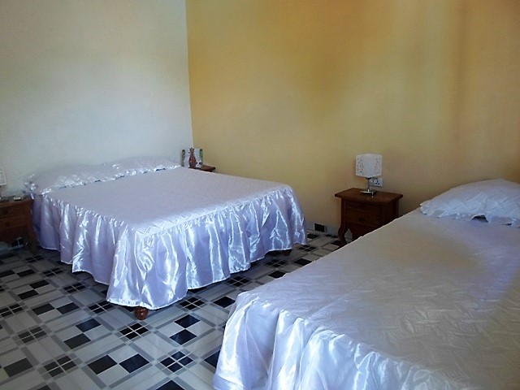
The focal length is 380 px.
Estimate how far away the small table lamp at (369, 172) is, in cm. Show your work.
Opposite edges: (368, 153), (368, 194)
True size ~ 35.5 cm
Size in the image = 194 - 153 = 41 px
Depth = focal length * true size / size in the image = 380 * 35.5 / 41 = 329.0 cm
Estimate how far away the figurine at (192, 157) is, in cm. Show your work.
Opposite edges: (192, 147), (192, 168)
True size ~ 26.5 cm
Size in the image = 168 - 147 = 21 px
Depth = focal length * true size / size in the image = 380 * 26.5 / 21 = 479.5 cm
